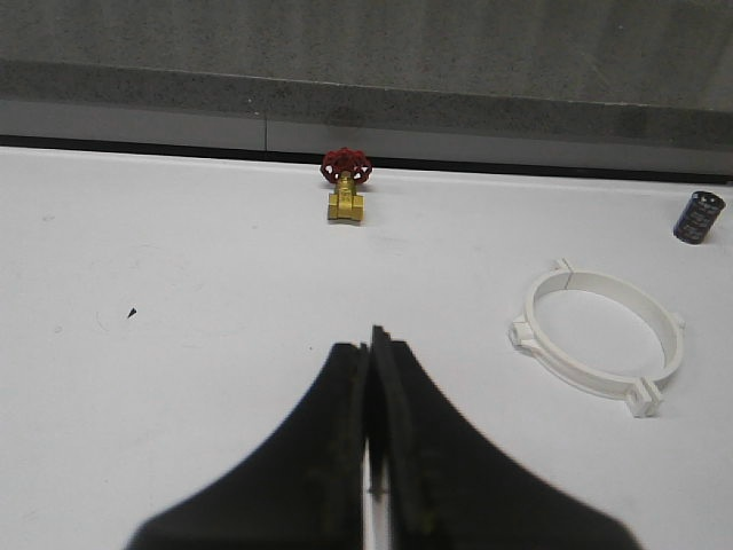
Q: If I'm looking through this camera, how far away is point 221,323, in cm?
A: 43.6
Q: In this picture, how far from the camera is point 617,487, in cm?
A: 36.3
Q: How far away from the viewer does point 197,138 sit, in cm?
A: 60.4
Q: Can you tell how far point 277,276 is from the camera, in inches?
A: 19.0
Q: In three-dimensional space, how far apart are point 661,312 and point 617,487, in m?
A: 0.172
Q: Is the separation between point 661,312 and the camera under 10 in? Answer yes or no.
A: No.
